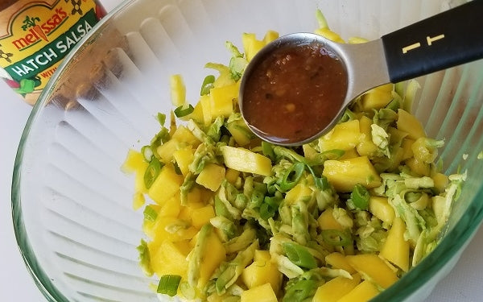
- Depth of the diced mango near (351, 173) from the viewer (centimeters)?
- 36.3 centimeters
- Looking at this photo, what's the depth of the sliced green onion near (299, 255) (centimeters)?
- 34.4 centimeters
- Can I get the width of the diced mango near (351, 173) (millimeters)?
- 14 millimeters
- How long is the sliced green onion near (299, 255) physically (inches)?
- 0.7 inches
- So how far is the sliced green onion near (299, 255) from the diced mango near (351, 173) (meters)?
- 0.045 meters
